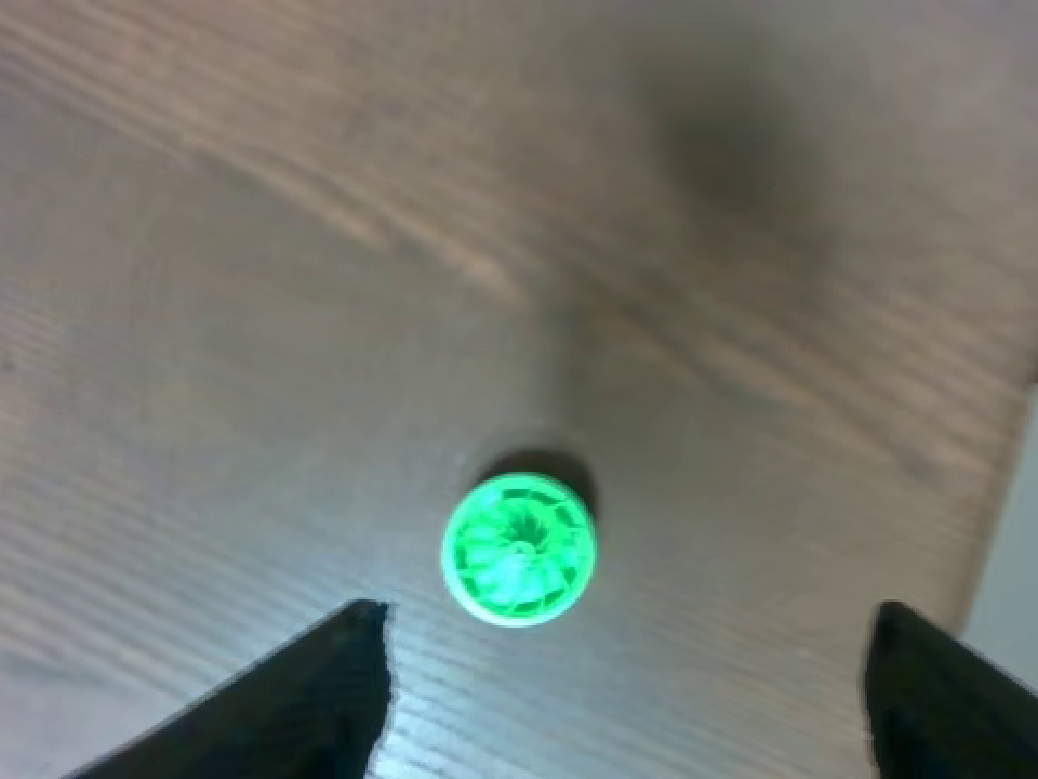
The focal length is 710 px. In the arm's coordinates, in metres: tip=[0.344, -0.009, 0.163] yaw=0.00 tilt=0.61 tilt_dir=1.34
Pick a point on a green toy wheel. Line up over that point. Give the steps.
Green toy wheel: at (517, 552)
Going straight down, the gripper lands at: (544, 545)
Gap right in the image ≈ -0.009 m
Gap up in the image ≈ -0.002 m
Image right, in the arm's axes = (cos(yaw), sin(yaw)) = (cos(0.00), sin(0.00)) = (1.000, 0.000)
Image up, in the arm's axes = (-sin(yaw), cos(yaw)) = (0.000, 1.000)
Move = gap right × image right + gap up × image up = -0.009 × (1.000, 0.000) + (-0.002) × (0.000, 1.000) = (-0.009, -0.002) m
New position = tip + move = (0.344, -0.009) + (-0.009, -0.002) = (0.335, -0.011) m
Distance to move = √((-0.009)² + (-0.002)²) = 0.009 m
Already lined up (within 0.02 m)? 0.009 < 0.02, so yes
